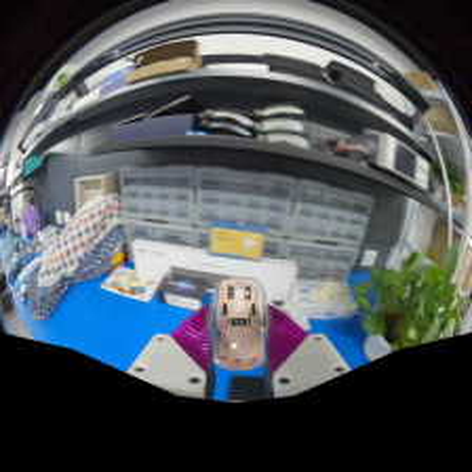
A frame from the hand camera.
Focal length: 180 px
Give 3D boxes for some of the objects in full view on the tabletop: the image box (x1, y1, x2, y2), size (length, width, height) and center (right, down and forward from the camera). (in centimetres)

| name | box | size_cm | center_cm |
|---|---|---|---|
| black box | [156, 274, 209, 310] | [14.0, 8.1, 5.5] | [-16.2, 17.8, 53.0] |

